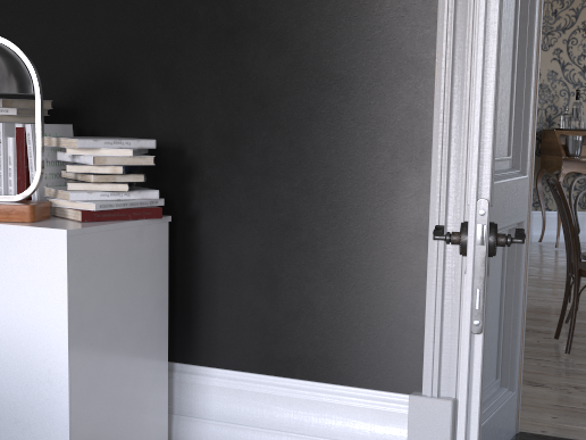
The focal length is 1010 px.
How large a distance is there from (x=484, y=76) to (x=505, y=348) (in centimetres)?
189

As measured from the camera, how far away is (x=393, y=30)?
10.8 feet

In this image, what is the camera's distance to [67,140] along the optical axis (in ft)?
11.1

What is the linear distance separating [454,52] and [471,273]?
1222 mm

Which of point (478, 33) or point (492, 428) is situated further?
point (492, 428)

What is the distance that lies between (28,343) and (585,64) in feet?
28.2

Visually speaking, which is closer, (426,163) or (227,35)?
(426,163)

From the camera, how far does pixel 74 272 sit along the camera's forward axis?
10.4 feet

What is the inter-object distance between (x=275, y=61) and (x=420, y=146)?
0.60m

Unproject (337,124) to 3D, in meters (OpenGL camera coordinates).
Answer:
(0.15, 0.32, -3.41)

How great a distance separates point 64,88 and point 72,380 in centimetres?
123

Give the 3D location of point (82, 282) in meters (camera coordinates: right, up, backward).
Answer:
(-0.65, -0.20, -3.21)

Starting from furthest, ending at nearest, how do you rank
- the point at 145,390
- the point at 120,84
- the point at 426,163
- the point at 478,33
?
the point at 120,84 > the point at 145,390 > the point at 426,163 > the point at 478,33

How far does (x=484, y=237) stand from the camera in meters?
2.16

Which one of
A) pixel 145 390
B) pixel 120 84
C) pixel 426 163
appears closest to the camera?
pixel 426 163

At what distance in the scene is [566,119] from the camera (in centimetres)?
1028

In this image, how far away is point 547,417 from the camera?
13.9 ft

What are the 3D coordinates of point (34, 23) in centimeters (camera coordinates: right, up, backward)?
(-96, 73, -393)

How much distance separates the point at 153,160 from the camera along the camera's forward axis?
3749 mm

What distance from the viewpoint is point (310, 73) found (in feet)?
11.3

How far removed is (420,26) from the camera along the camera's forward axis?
10.7ft

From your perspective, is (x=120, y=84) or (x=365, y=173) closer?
(x=365, y=173)

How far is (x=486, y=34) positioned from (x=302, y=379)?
175 centimetres
